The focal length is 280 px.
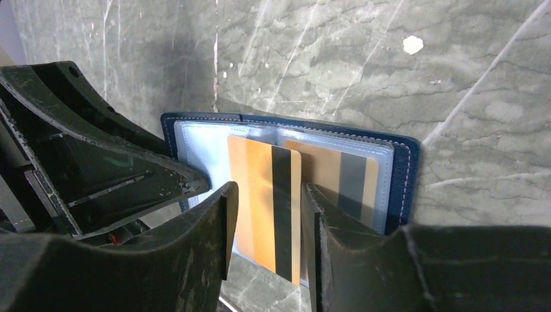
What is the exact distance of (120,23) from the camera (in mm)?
246

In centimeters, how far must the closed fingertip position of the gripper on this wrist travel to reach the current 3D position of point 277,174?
1.1

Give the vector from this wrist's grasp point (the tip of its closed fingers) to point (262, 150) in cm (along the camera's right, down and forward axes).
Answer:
(-0.5, -2.1, 0.9)

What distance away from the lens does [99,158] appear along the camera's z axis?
16.6 cm

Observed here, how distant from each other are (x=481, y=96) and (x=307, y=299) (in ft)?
0.512

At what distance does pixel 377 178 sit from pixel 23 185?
0.187 m

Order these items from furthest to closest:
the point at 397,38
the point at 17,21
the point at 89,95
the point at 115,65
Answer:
the point at 17,21
the point at 115,65
the point at 89,95
the point at 397,38

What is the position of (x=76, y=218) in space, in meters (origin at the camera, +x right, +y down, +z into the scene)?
(-0.119, 0.037, 0.162)

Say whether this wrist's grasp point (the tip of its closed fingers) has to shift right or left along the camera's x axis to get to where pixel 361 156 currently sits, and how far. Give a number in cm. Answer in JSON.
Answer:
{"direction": "right", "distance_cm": 4.3}

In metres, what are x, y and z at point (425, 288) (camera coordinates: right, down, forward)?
(0.016, 0.014, 0.030)

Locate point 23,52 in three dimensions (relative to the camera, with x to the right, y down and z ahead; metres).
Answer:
(-0.440, -0.174, 0.478)

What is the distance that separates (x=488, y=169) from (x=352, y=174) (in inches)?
2.09

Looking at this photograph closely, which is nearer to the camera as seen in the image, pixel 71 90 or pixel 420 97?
pixel 420 97

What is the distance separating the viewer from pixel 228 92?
0.597 ft

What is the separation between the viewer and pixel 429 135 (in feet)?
0.373

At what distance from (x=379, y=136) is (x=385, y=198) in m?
0.028

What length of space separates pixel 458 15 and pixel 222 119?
132 millimetres

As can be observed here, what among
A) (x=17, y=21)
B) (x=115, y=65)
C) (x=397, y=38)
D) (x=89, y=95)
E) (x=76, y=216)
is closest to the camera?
(x=397, y=38)

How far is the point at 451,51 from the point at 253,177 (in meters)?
0.114

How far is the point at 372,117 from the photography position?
0.127m

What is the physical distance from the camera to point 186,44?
196mm

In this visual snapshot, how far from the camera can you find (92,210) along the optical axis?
172 millimetres

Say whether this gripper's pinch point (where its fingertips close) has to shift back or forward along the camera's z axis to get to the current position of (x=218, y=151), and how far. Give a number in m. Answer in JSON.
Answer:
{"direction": "forward", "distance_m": 0.031}

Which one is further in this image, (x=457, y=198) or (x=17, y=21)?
(x=17, y=21)

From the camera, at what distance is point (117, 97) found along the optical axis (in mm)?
290

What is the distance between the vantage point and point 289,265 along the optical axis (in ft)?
0.558
